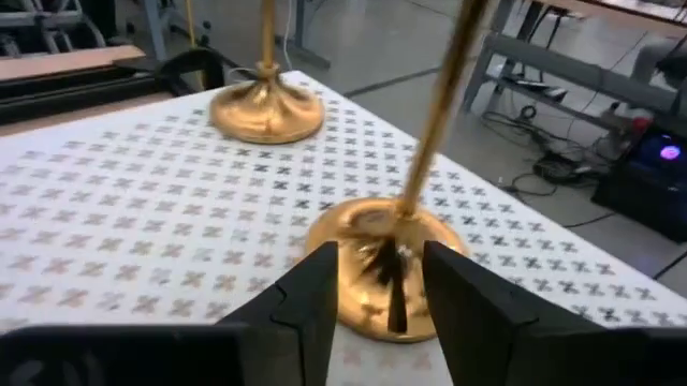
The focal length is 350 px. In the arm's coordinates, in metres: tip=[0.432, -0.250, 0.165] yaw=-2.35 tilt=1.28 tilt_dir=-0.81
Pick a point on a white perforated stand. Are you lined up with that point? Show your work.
White perforated stand: pixel (141, 229)
Spot straight below the gripper: (371, 285)
Error right in the picture ≈ -0.088 m
Error up in the picture ≈ 0.020 m
Picture right, in the arm's axes = (cos(yaw), sin(yaw)) = (cos(-2.35), sin(-2.35)) = (-0.703, -0.711)
Picture up, in the arm's axes = (-sin(yaw), cos(yaw)) = (0.711, -0.703)
Move = error right × picture right + error up × picture up = -0.088 × (-0.703, -0.711) + 0.020 × (0.711, -0.703) = (0.076, 0.049) m
Goal = tip + move = (0.432, -0.250) + (0.076, 0.049) = (0.508, -0.201) m
Distance to move = √(0.076² + 0.049²) = 0.090 m
Lined up (within 0.02 m)? 0.090 ≥ 0.02, so no
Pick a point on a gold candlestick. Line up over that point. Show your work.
Gold candlestick: pixel (392, 263)
Spot straight below the gripper: (371, 285)
Error right in the picture ≈ 0.006 m
Error up in the picture ≈ 0.006 m
Picture right, in the arm's axes = (cos(yaw), sin(yaw)) = (cos(-2.35), sin(-2.35)) = (-0.703, -0.711)
Picture up, in the arm's axes = (-sin(yaw), cos(yaw)) = (0.711, -0.703)
Move = error right × picture right + error up × picture up = 0.006 × (-0.703, -0.711) + 0.006 × (0.711, -0.703) = (0.000, -0.008) m
Goal = tip + move = (0.432, -0.250) + (0.000, -0.008) = (0.432, -0.258) m
Distance to move = √(0.000² + (-0.008)²) = 0.008 m
Lined up before moving (within 0.02 m)? 0.008 < 0.02, so yes
